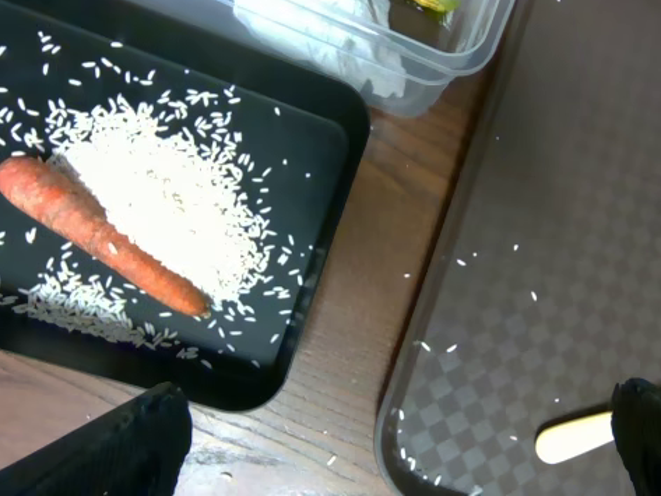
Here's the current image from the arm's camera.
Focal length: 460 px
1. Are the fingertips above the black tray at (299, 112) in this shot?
No.
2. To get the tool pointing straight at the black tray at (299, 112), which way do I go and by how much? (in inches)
Left: 2.4 inches, up: 0.8 inches.
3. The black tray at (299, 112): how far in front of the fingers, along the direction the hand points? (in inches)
Approximately 8.8 inches.
